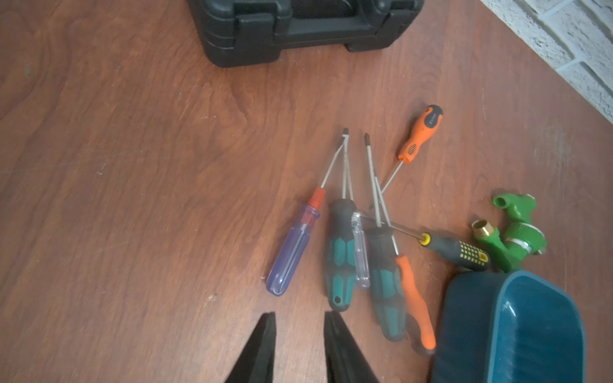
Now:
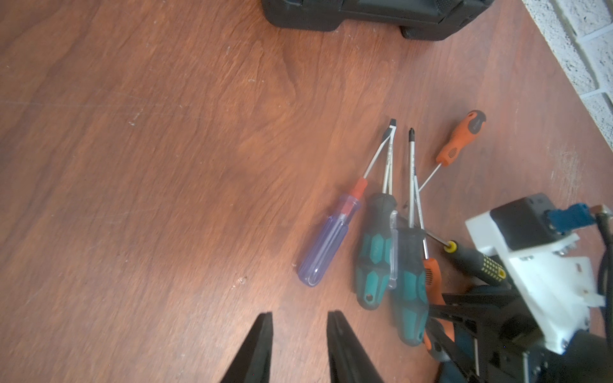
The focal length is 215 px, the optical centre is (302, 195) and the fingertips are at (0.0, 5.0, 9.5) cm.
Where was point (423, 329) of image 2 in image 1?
[404, 325]
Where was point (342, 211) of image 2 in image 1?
[302, 221]
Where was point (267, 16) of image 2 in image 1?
[212, 60]
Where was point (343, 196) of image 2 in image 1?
[303, 207]
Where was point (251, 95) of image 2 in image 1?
[204, 130]
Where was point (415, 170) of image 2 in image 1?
[375, 172]
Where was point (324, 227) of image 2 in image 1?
[287, 238]
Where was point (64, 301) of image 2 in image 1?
[51, 334]
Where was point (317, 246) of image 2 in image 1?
[282, 257]
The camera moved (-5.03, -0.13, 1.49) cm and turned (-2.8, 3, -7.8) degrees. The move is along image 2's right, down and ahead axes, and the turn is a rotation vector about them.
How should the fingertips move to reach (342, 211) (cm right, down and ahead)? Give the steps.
Match in image 1: (302, 221)
Lens distortion: small
With the camera's turn undone = (302, 221) rotated by (2.8, -3, 7.8) degrees = (288, 209)
Parallax in x = 288 - 342 = -54 px
Pixels from centre = 288 - 302 = -14 px
Depth = (focal length · move right - pixels from centre · move ahead) / parallax = (215 · (-5.03) - (-14) · 1.49) / (-54) = (-1081.45 - (-20.86)) / (-54) = -1060.59 / (-54) = 19.6 cm
Right of the camera = (x - centre x) · depth / focal length = (342 - 302) · 19.6 / 215 = 3.6 cm
Down from the camera = (y - centre y) · depth / focal length = (211 - 195) · 19.6 / 215 = 1.5 cm
From the fingertips = (right, down, depth) - fingertips = (3.6, 1.5, 19.6) - (0.0, 5.0, 9.5) = (3.6, -3.5, 10.1) cm
Between the fingers? no
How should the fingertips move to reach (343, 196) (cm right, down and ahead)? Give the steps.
Match in image 1: (303, 207)
Lens distortion: small
With the camera's turn undone = (303, 207) rotated by (2.8, -3, 7.8) degrees = (291, 196)
Parallax in x = 291 - 343 = -52 px
Pixels from centre = 291 - 302 = -11 px
Depth = (focal length · move right - pixels from centre · move ahead) / parallax = (215 · (-5.03) - (-11) · 1.49) / (-52) = (-1081.45 - (-16.39)) / (-52) = -1065.06 / (-52) = 20.5 cm
Right of the camera = (x - centre x) · depth / focal length = (343 - 302) · 20.5 / 215 = 3.9 cm
Down from the camera = (y - centre y) · depth / focal length = (196 - 195) · 20.5 / 215 = 0.1 cm
From the fingertips = (right, down, depth) - fingertips = (3.9, 0.1, 20.5) - (0.0, 5.0, 9.5) = (3.9, -4.9, 11.0) cm
Between the fingers? no
